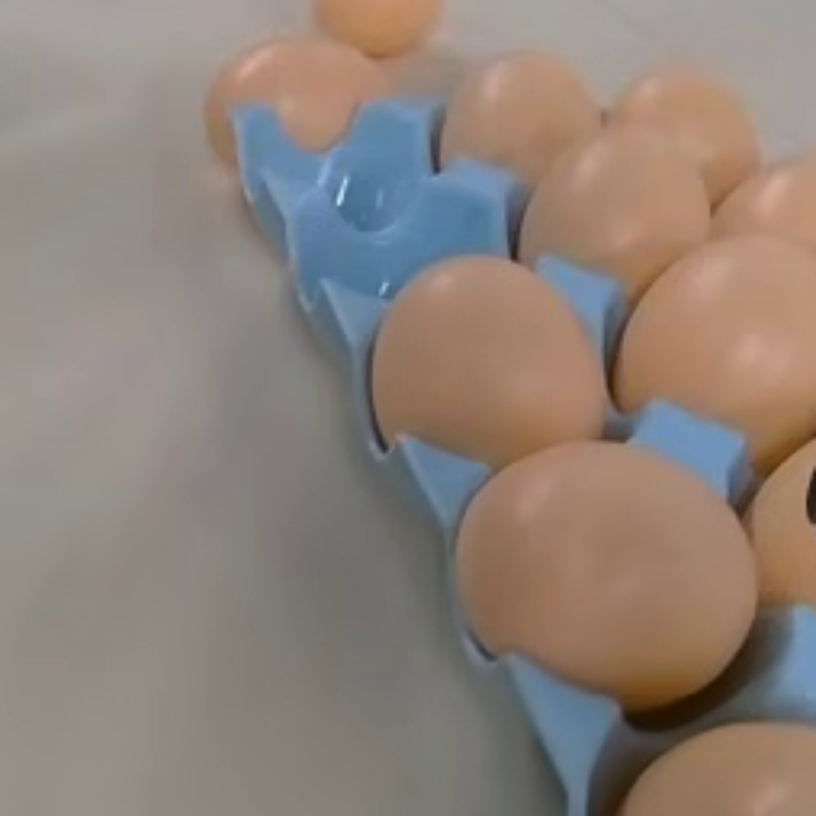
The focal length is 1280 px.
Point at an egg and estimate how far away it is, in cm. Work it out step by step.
Position in the image: (605, 563)
Endpoints: (466, 508), (751, 627)
Size in pixels = sqrt((751 - 466)^2 + (627 - 508)^2) = 309 px
Physical size: about 4.6 cm
Depth = focal length * physical size / size in pixels = 1280 * 4.6 / 309 = 19.1 cm
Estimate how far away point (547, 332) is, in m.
0.226
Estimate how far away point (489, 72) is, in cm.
31.8
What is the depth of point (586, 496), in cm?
19.1
